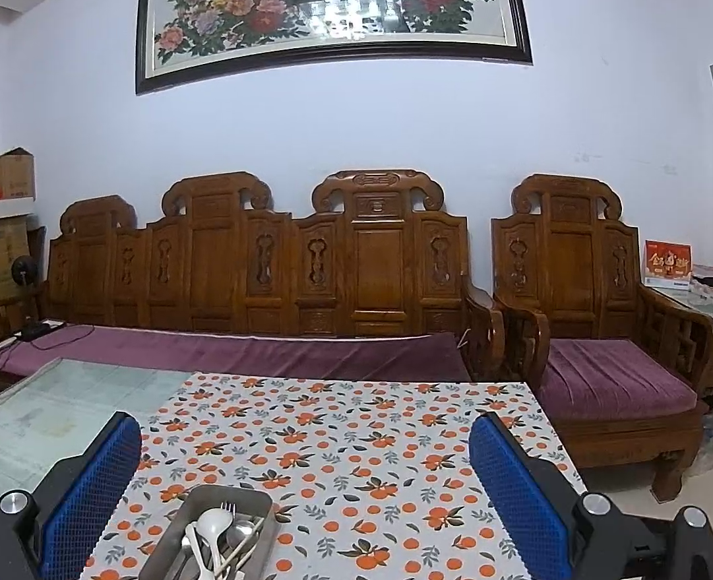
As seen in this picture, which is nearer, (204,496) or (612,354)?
(204,496)

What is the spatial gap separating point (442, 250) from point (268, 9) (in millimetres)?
1302

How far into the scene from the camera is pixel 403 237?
1.58 m

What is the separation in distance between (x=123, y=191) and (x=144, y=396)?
132.2cm

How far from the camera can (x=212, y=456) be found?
651 mm

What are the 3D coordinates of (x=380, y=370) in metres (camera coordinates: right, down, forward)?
(0.079, 0.252, 1.262)

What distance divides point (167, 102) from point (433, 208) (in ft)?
4.28

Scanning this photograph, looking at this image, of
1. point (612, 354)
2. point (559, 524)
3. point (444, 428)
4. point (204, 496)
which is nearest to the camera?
point (559, 524)

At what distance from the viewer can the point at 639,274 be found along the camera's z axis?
4.737 ft

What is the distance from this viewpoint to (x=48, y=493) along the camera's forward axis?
63mm

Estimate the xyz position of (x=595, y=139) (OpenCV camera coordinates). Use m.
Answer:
(1.046, -0.644, 1.449)

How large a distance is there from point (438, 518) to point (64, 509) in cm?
56.3

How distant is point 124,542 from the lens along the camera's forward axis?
419 millimetres

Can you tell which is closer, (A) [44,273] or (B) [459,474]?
(B) [459,474]

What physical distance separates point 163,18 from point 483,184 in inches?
66.81

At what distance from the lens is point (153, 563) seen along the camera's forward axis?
13.99 inches

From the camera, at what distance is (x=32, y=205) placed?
172.7 centimetres

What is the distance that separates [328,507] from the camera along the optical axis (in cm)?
54.3

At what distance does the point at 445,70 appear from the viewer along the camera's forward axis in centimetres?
148.1

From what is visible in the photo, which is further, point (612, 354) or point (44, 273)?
point (44, 273)

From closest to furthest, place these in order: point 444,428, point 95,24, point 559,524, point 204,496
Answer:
point 559,524 → point 204,496 → point 444,428 → point 95,24

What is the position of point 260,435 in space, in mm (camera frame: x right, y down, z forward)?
(-179, 279, 727)

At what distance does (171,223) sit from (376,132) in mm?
987
